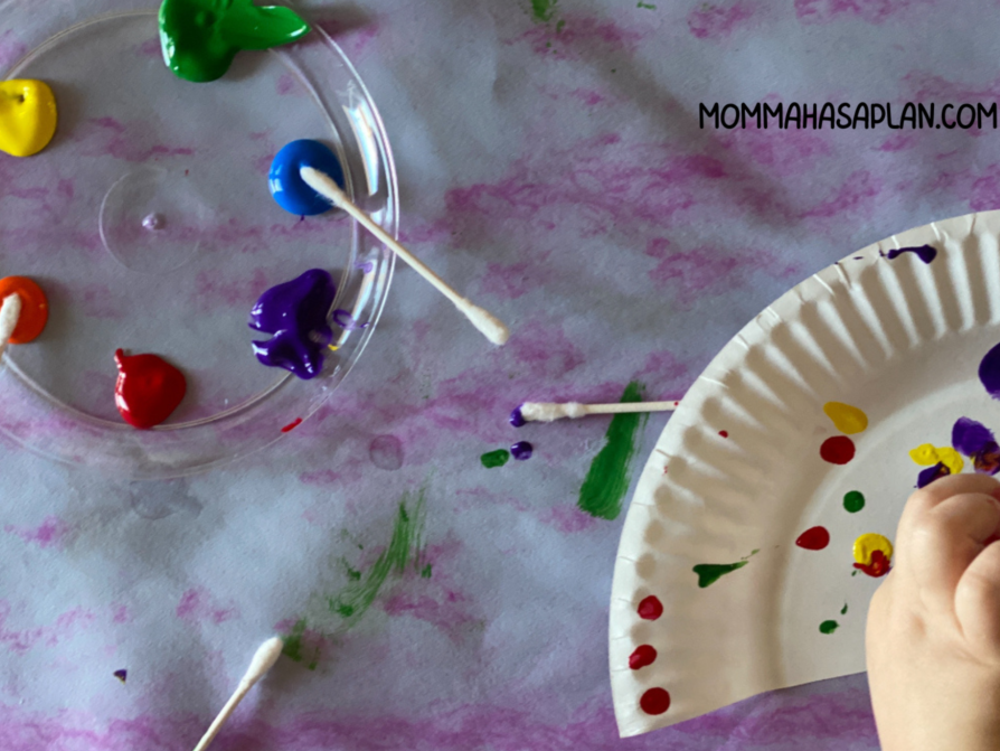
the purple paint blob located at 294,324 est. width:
23 millimeters
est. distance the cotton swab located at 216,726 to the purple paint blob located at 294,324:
109 millimeters
